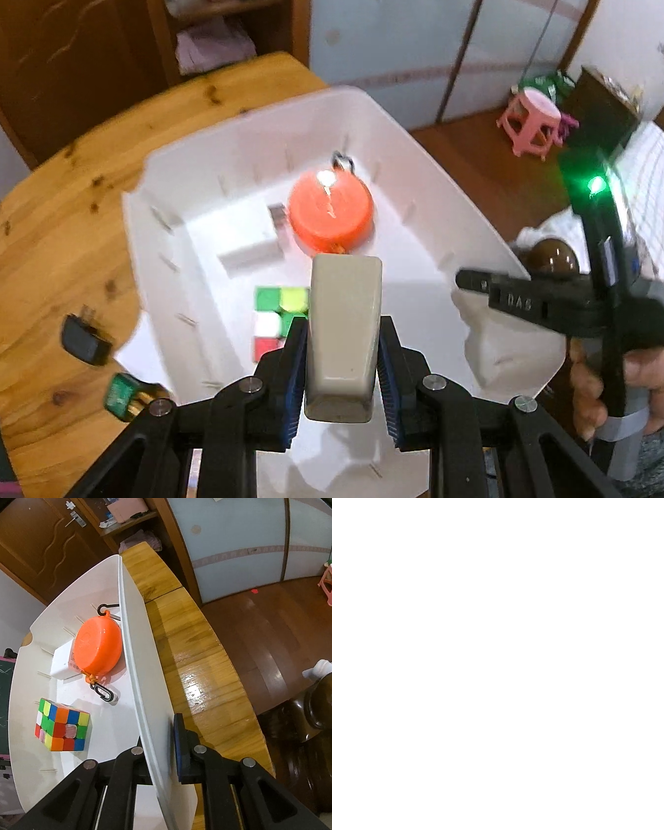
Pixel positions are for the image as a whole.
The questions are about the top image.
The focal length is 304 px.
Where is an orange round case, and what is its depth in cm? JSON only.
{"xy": [331, 210], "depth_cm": 25.7}
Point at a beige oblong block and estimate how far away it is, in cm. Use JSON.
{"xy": [344, 333], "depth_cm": 9.9}
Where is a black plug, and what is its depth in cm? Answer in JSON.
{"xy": [85, 338], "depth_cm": 19.8}
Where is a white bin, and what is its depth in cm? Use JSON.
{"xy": [167, 235], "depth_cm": 27.0}
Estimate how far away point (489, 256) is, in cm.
22.3
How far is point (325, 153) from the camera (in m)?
0.32
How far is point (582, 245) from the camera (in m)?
0.50
